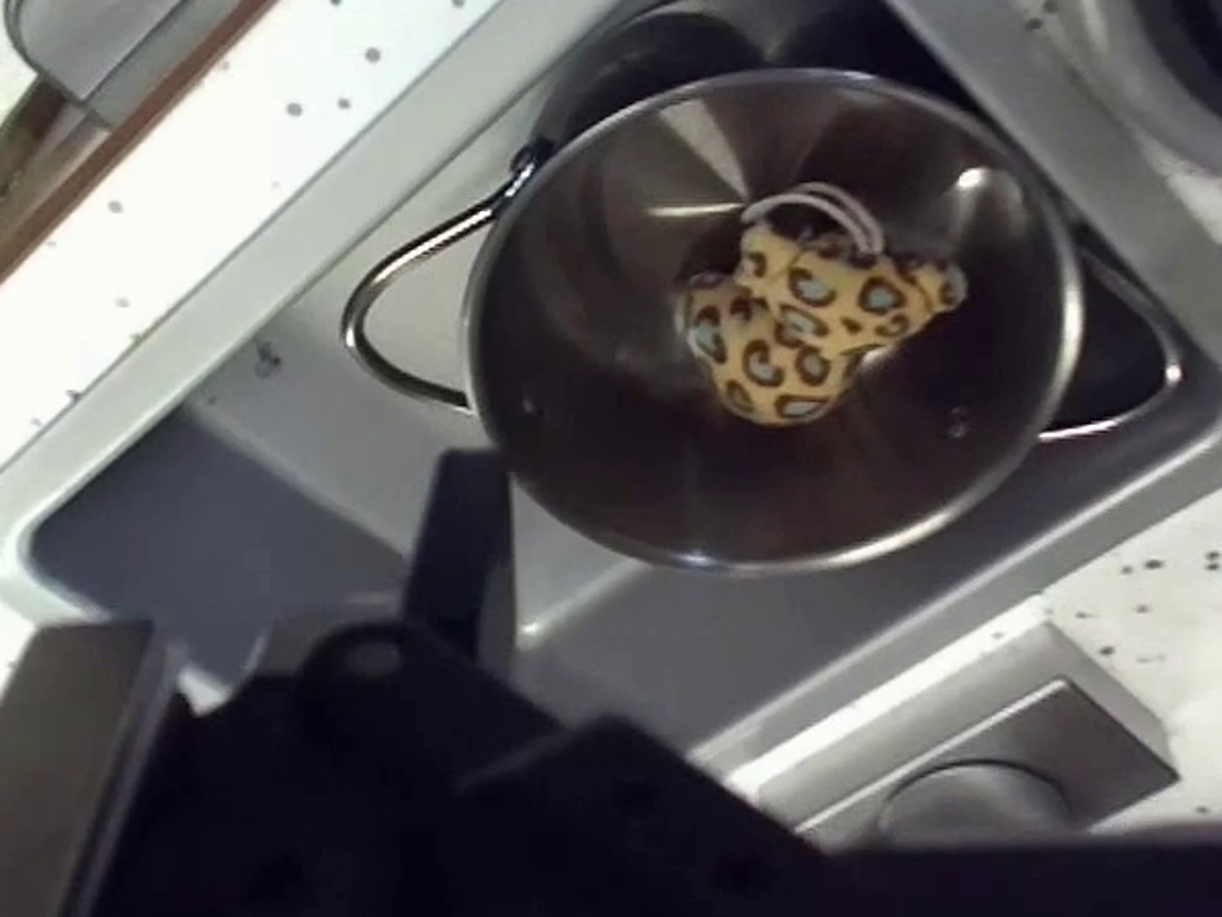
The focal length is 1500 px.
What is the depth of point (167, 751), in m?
0.10
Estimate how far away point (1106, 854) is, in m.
0.10
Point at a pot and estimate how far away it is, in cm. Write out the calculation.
Location: (765, 491)
Edge pixels: (470, 320), (1081, 320)
Size in pixels = 1081 - 470 = 611 px
True size ≈ 12.4 cm
Distance = focal length · true size / size in pixels = 1500 · 12.4 / 611 = 30.4 cm
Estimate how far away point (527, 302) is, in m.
0.31
